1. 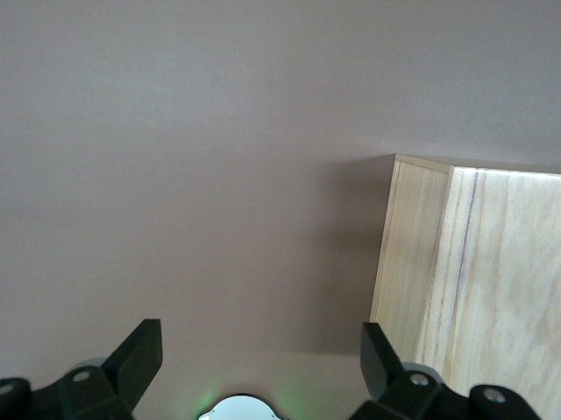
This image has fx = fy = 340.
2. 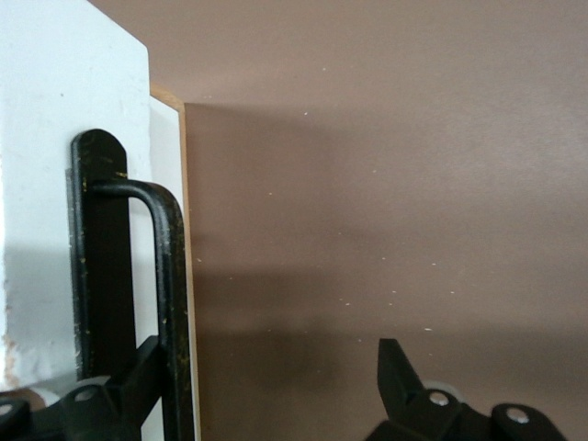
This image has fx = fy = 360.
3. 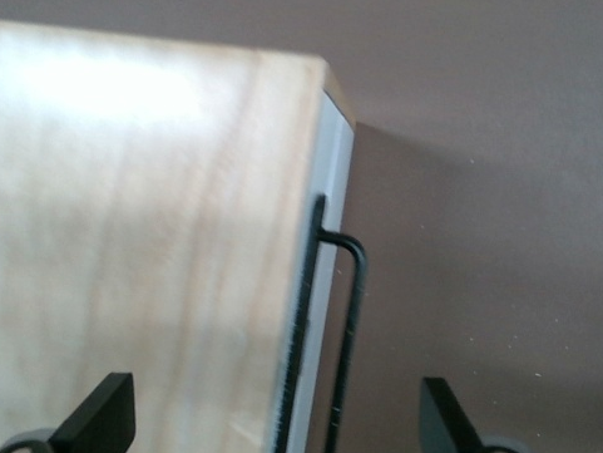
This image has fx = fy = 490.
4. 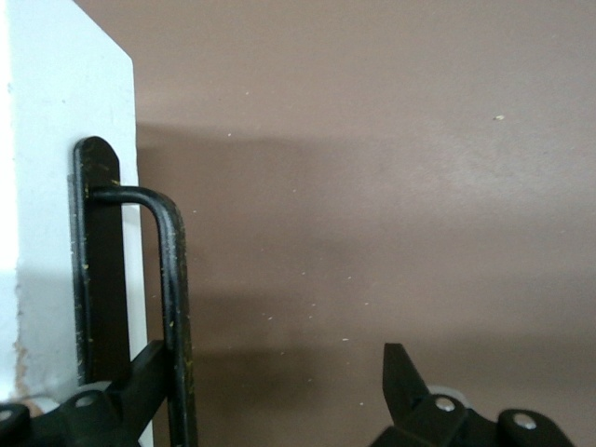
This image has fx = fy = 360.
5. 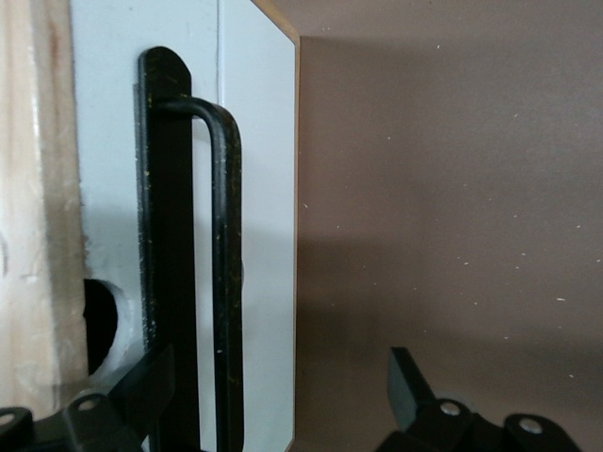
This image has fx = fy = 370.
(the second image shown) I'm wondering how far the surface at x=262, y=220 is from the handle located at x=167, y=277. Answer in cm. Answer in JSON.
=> {"answer_cm": 16.0}
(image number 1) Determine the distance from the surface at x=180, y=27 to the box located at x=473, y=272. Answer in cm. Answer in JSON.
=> {"answer_cm": 56.9}
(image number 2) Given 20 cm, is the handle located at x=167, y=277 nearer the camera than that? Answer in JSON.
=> {"answer": true}
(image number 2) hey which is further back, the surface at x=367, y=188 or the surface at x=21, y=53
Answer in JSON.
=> {"answer": "surface at x=367, y=188"}
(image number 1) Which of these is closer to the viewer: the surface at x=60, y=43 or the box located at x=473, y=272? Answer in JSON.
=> {"answer": "box located at x=473, y=272"}
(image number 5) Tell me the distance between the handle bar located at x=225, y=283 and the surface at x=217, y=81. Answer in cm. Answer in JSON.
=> {"answer_cm": 10.6}
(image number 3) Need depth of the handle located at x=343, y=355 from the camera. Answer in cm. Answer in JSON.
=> {"answer_cm": 29.2}
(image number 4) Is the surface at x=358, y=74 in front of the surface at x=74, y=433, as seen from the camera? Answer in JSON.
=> {"answer": false}
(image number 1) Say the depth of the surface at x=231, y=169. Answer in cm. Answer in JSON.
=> {"answer_cm": 60.4}
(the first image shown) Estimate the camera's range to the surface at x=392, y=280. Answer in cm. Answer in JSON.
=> {"answer_cm": 57.4}
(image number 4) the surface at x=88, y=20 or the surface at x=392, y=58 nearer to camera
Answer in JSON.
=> {"answer": "surface at x=88, y=20"}
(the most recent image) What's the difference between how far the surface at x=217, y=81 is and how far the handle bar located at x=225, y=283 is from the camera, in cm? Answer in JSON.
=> {"answer_cm": 4.1}
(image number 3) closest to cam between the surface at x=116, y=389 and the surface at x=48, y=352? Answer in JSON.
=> {"answer": "surface at x=116, y=389"}
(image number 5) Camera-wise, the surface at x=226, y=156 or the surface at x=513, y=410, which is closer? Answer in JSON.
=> {"answer": "surface at x=226, y=156"}
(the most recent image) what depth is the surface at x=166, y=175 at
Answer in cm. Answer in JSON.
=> {"answer_cm": 15.0}
